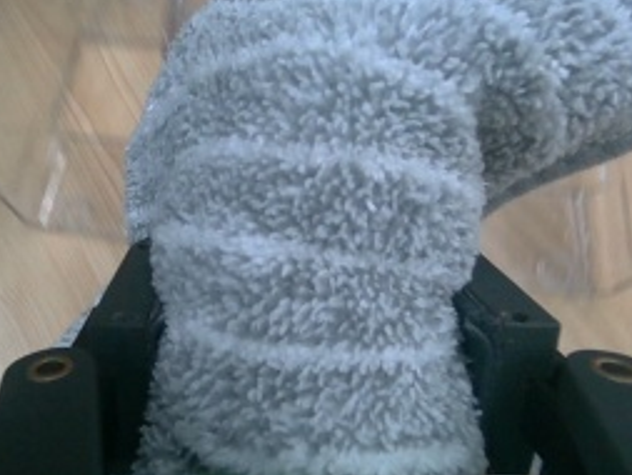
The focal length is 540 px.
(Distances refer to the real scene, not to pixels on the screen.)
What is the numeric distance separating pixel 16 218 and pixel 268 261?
7.62 inches

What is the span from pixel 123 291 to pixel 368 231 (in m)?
0.04

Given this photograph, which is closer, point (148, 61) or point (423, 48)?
point (423, 48)

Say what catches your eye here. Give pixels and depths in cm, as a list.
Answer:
- grey striped fluffy sock (320, 231): 7.1 cm

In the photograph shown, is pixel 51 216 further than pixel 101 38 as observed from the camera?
No

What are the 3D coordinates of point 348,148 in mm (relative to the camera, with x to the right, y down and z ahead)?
(4, -11, 71)

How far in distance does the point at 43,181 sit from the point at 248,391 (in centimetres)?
20.0

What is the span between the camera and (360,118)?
0.07 m

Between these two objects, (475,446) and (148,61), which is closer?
(475,446)

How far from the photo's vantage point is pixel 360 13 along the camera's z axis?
7.2 centimetres

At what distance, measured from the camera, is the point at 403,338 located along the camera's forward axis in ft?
0.24

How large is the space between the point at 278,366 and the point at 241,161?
1.08 inches

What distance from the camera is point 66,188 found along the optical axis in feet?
0.74

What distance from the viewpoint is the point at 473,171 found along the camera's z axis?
0.254ft

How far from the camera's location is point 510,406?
7.7cm

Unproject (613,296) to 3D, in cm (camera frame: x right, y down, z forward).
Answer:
(11.8, 2.4, 23.2)

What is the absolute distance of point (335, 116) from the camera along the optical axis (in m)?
0.07

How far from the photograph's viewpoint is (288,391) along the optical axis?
2.62 inches
